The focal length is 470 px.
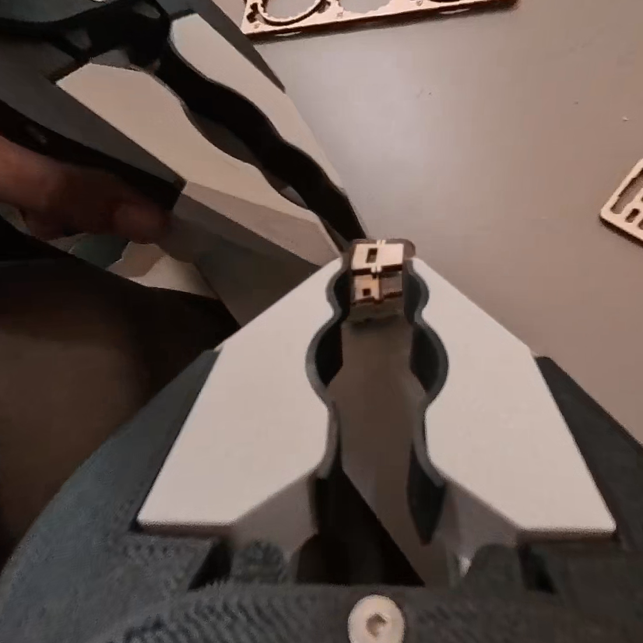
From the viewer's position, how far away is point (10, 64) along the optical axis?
0.425ft

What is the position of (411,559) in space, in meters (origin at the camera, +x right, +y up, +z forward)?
(0.030, -0.075, 0.149)

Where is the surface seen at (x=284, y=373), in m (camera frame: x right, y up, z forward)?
(-0.006, -0.010, 0.091)

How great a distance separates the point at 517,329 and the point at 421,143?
0.09m

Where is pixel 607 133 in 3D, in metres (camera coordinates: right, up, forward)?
(0.109, 0.072, 0.162)

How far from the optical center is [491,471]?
0.07m

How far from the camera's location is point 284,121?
0.17 metres

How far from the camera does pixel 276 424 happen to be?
8.0 cm

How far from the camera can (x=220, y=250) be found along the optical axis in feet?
0.69

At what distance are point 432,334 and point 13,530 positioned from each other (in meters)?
0.13

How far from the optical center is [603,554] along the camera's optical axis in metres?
0.06

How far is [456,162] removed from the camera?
181mm

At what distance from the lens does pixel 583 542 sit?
2.35 inches

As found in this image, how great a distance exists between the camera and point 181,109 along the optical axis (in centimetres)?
15.0
